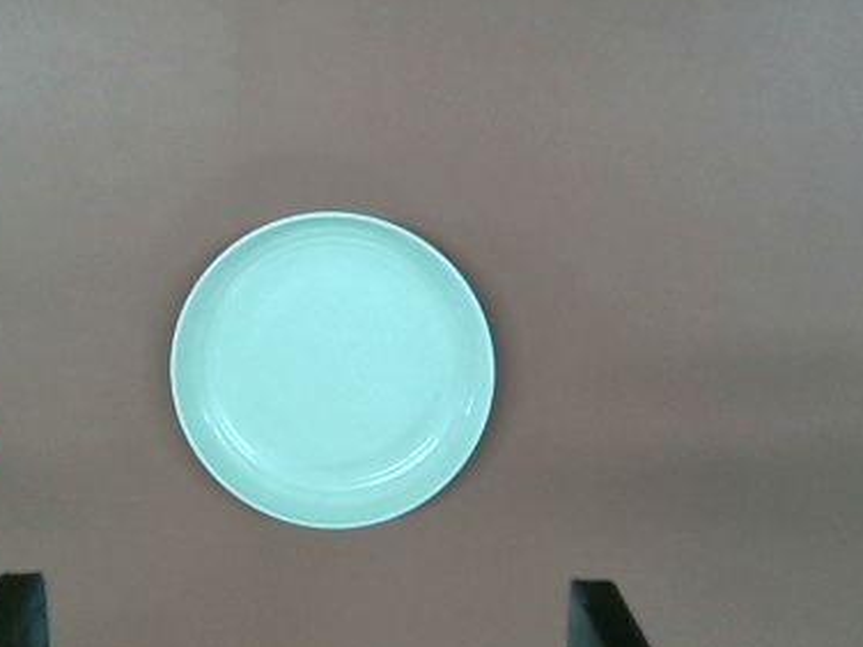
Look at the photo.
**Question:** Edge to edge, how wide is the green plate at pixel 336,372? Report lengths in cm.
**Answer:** Probably around 19.9 cm.

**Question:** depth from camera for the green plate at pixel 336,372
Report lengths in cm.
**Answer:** It's about 56.2 cm away.

